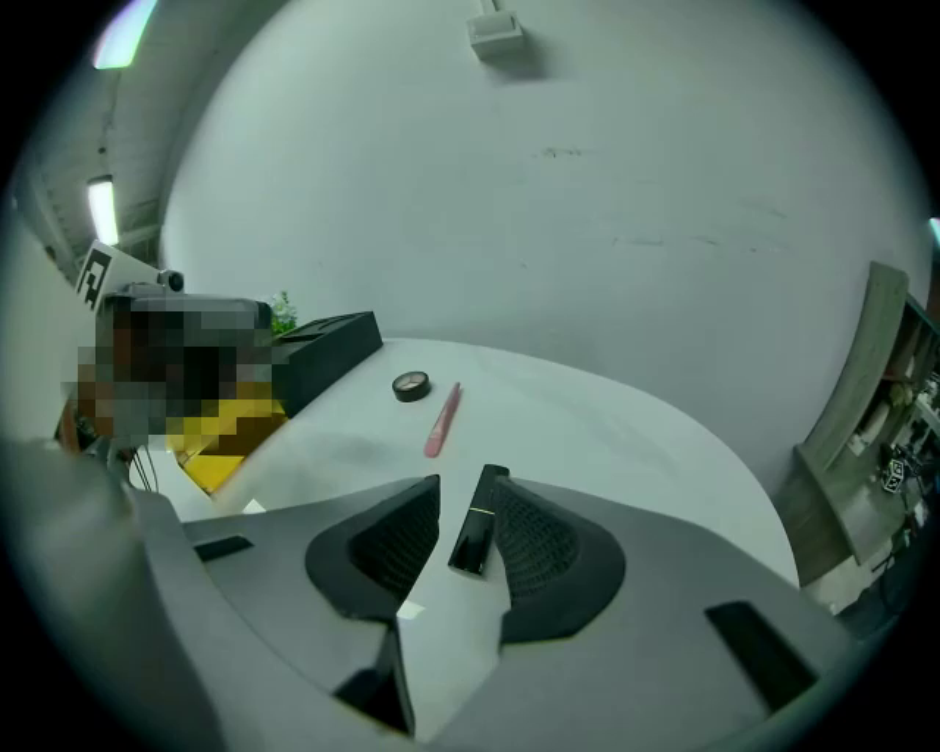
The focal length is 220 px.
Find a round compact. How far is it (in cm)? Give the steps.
Location: (411, 387)
Edges: (394, 390), (430, 381)
Size in the image = sqrt((430 - 394)**2 + (390 - 381)**2) = 37 px
Physical size ~ 4.7 cm
Depth = focal length * physical size / size in the image = 220 * 4.7 / 37 = 27.9 cm
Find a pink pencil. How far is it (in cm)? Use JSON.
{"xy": [442, 417], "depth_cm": 23.3}
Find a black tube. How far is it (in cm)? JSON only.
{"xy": [475, 544], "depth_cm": 12.1}
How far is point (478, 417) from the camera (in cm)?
23.4
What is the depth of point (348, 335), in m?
0.380
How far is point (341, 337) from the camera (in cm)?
36.3
